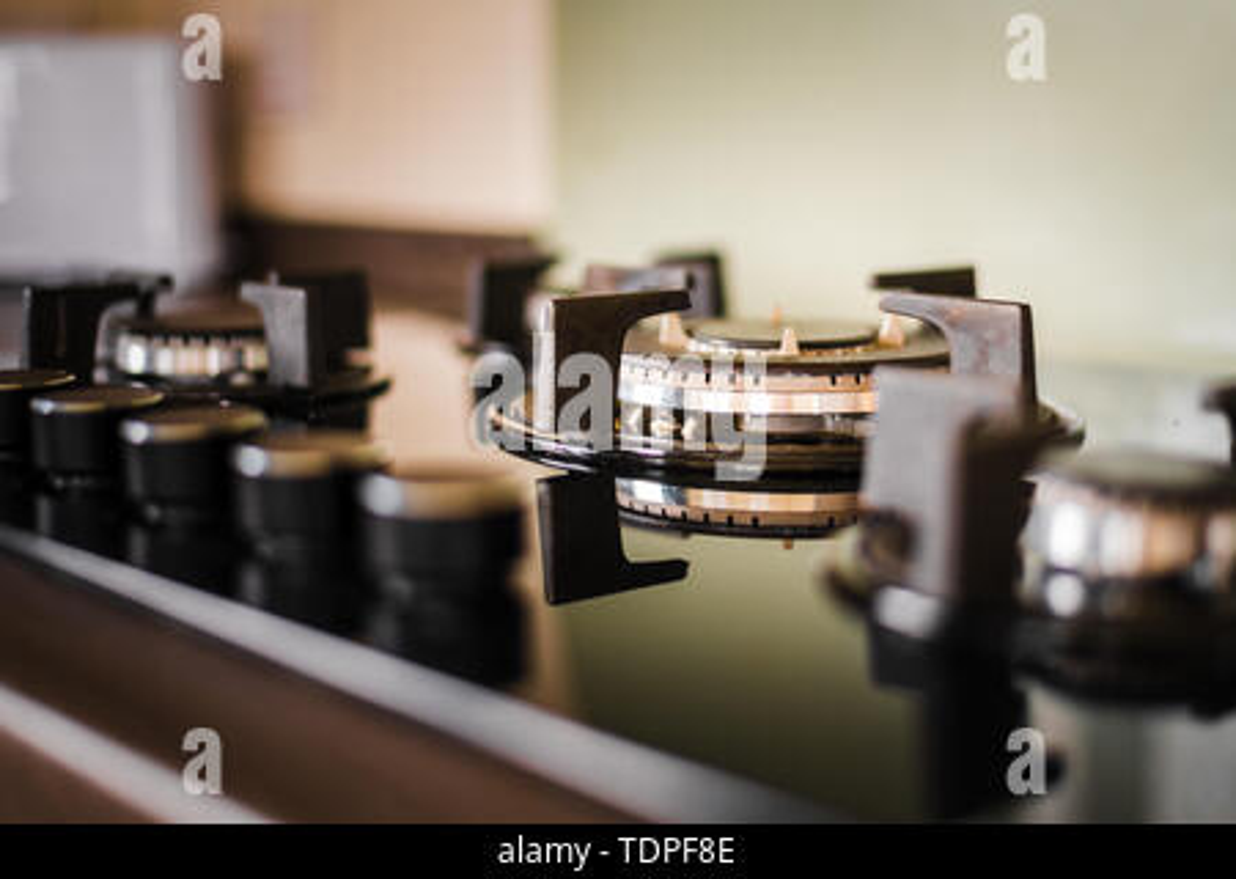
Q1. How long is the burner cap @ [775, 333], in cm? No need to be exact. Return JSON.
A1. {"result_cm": 7}

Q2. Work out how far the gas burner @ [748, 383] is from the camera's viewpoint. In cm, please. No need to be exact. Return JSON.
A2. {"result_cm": 63}

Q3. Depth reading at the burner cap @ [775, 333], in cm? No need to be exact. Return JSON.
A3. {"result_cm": 70}

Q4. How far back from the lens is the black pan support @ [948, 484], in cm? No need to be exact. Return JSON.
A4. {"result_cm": 47}

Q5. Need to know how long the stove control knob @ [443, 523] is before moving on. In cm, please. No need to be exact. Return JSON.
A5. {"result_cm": 4}

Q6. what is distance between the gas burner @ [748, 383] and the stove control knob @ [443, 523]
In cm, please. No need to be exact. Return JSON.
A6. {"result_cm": 14}

